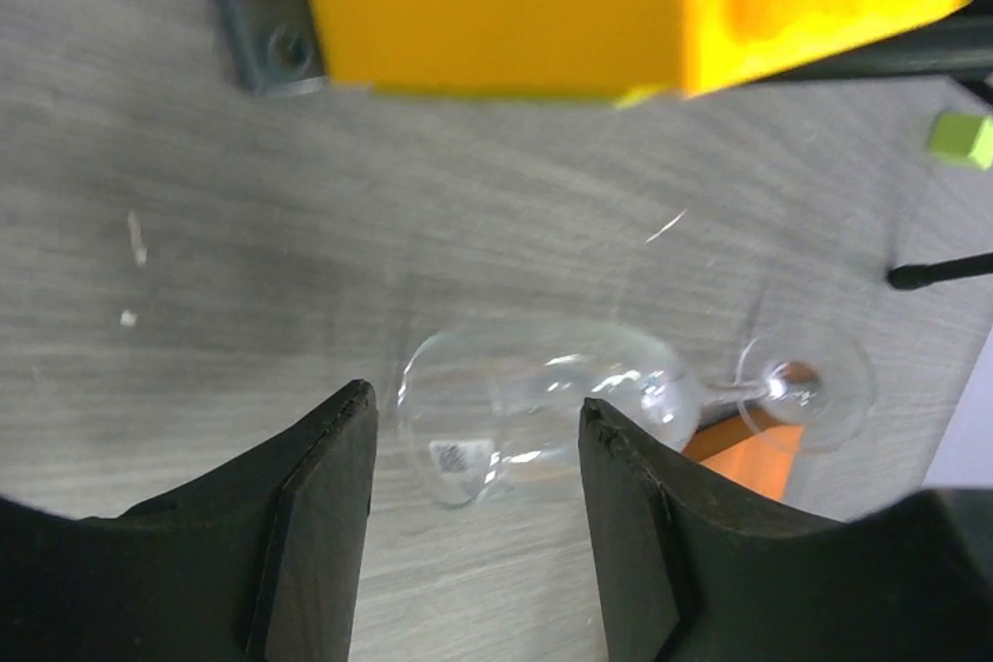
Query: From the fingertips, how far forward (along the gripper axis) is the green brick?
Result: Approx. 254 mm.
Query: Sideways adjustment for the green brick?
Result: Right 305 mm.
